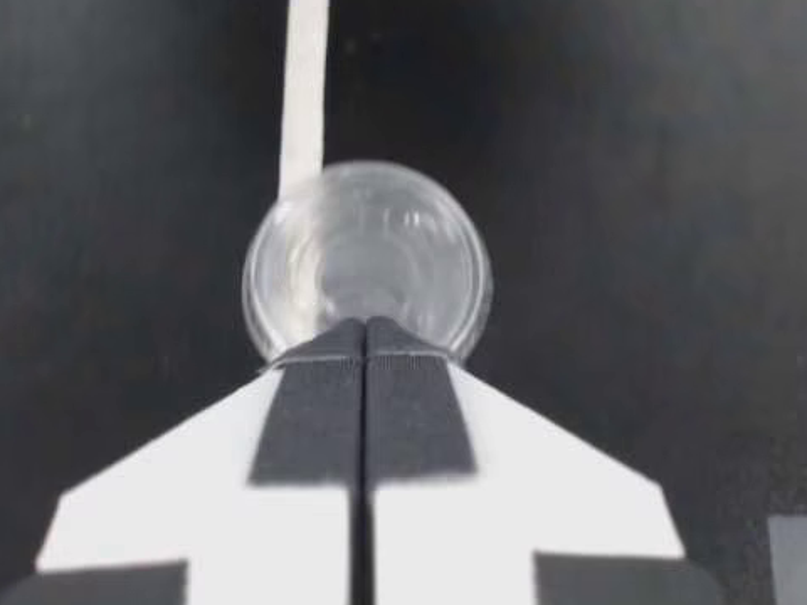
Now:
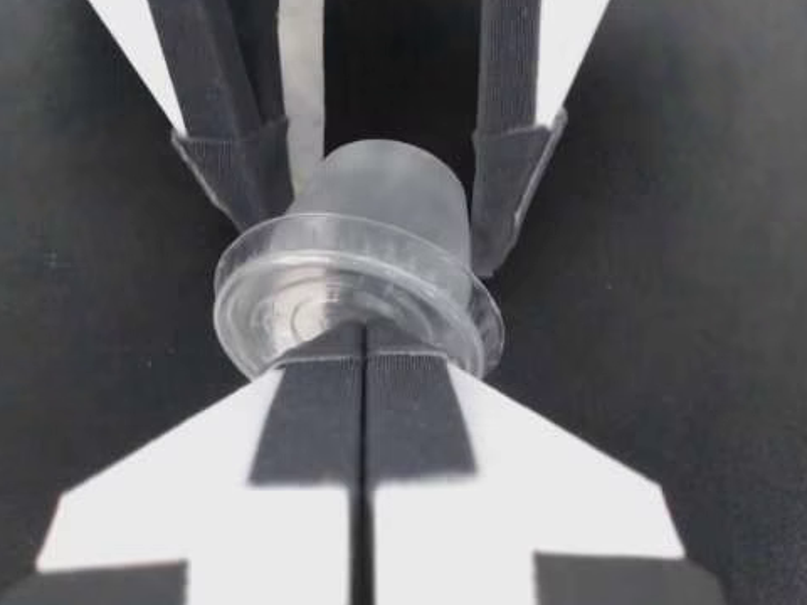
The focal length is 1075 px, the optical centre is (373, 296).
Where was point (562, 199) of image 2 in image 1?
[521, 231]
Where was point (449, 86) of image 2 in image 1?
[430, 131]
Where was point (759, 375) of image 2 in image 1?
[678, 386]
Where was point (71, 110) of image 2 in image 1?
[105, 134]
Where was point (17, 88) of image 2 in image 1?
[58, 113]
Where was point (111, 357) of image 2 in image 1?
[135, 347]
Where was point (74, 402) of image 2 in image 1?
[102, 384]
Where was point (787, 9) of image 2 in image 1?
[716, 81]
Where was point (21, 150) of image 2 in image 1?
[60, 167]
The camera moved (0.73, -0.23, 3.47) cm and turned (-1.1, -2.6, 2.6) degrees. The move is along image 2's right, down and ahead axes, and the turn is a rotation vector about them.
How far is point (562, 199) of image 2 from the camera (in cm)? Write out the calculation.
In image 1: (521, 231)
Lens distortion: small
Without the rotation = (521, 231) rotated by (1.1, 2.6, -2.6) degrees = (568, 202)
Parallax in x = 568 - 562 = 6 px, too small to triangulate
Depth by eye ≈ 19.5 cm
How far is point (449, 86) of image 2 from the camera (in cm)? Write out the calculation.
In image 1: (430, 131)
Lens distortion: small
Without the rotation = (430, 131) rotated by (1.1, 2.6, -2.6) degrees = (471, 106)
Parallax in x = 471 - 449 = 22 px
Pixels from centre = 471 - 373 = 98 px
Depth = (focal length × move right - pixels from centre × move ahead) / parallax = (1075 × 0.73 - 98 × 3.47) / 22 = (784.75 - 340.06) / 22 = 444.69 / 22 = 20.2 cm
